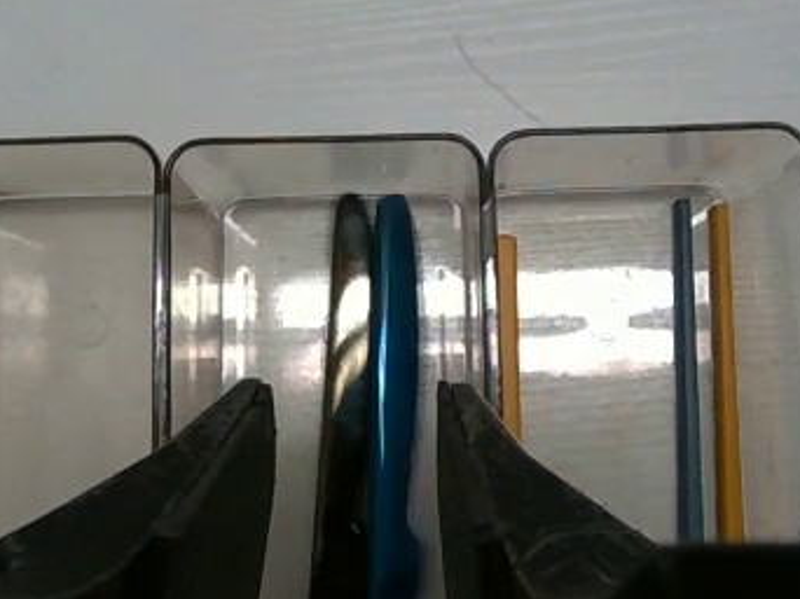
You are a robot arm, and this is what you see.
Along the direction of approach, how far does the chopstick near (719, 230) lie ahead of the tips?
approximately 10.9 centimetres
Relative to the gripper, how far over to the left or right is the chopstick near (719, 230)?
10.4 centimetres right
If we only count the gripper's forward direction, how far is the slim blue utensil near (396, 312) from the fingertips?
approximately 6.7 centimetres
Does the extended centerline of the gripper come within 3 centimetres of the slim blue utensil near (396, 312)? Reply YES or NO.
NO
